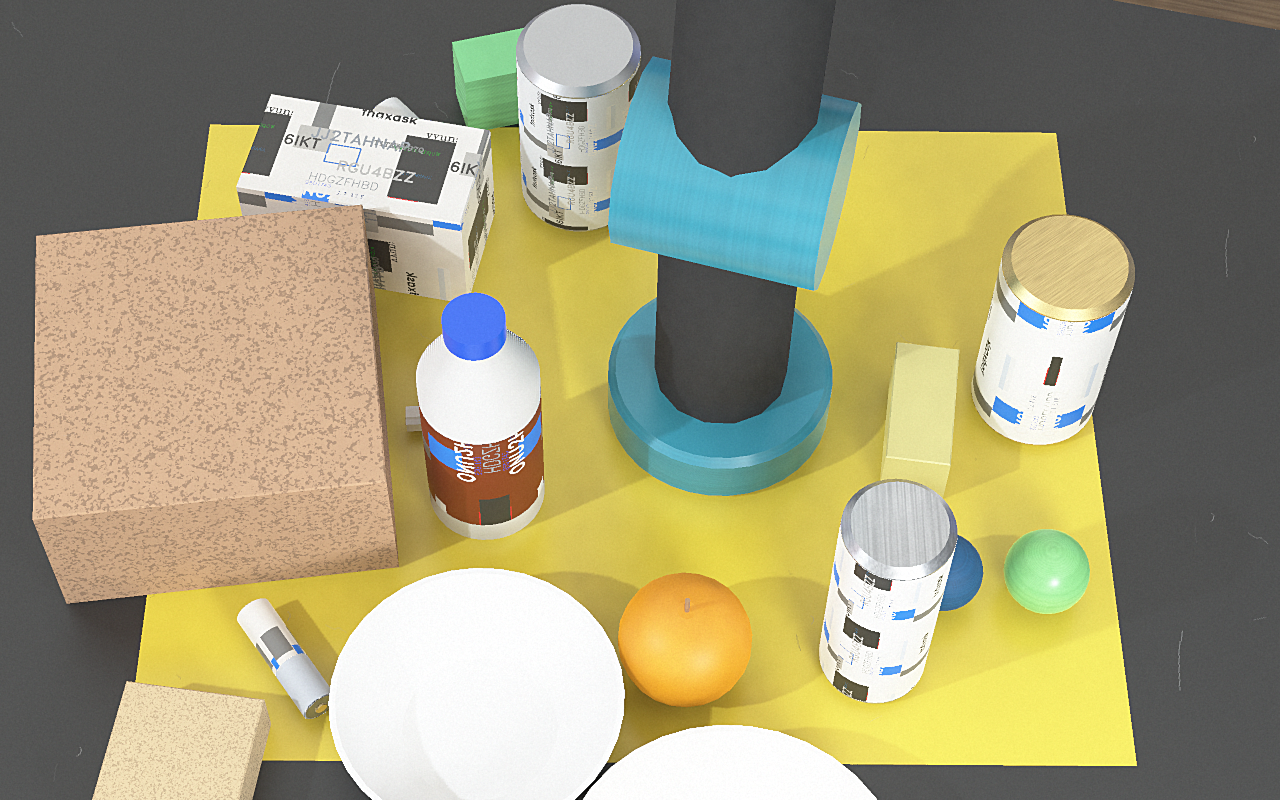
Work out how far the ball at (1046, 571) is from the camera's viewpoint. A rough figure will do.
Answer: 45 in
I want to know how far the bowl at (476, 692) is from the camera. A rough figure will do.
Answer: 45 in
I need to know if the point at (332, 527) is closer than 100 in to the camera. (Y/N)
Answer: Y
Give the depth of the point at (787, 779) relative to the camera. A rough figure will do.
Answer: 43 in
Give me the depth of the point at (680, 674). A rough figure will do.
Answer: 43 in
